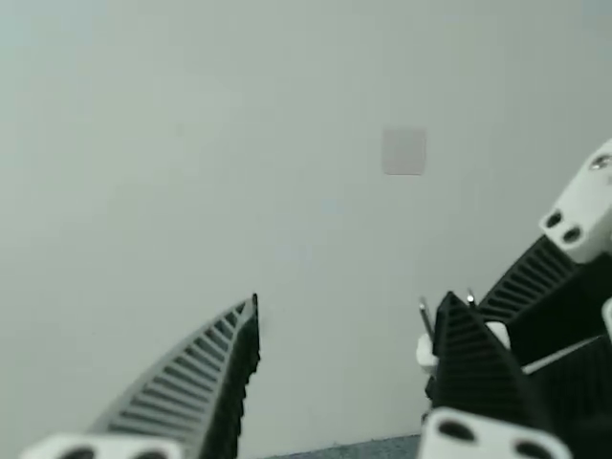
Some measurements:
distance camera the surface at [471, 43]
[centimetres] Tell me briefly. The range from the camera to the surface at [471, 43] is 52.4 cm.
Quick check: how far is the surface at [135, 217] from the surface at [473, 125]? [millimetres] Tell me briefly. From the surface at [135, 217] to the surface at [473, 125] it is 415 mm.
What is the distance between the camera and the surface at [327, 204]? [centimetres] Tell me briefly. The range from the camera to the surface at [327, 204] is 50.8 cm.
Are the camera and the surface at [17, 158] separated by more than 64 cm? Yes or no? No.
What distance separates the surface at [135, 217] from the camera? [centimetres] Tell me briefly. The surface at [135, 217] has a depth from the camera of 48.6 cm.
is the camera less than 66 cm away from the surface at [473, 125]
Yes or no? Yes.
